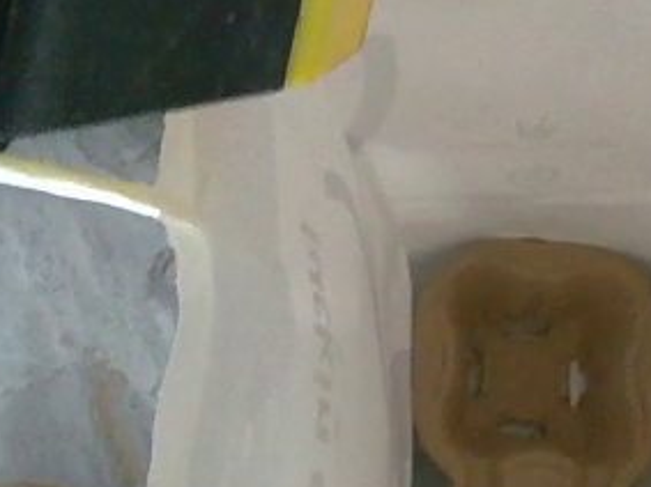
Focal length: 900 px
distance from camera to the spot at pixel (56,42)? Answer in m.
Somewhere near 0.102 metres.
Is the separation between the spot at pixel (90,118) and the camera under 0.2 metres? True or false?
true
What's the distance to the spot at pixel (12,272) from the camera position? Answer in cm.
Roughly 47.6 centimetres.
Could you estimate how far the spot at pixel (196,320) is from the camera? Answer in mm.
155 millimetres from the camera.
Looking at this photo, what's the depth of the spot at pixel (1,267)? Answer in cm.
47.7 centimetres, roughly.
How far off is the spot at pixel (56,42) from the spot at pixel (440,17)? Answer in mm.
About 129 millimetres apart.
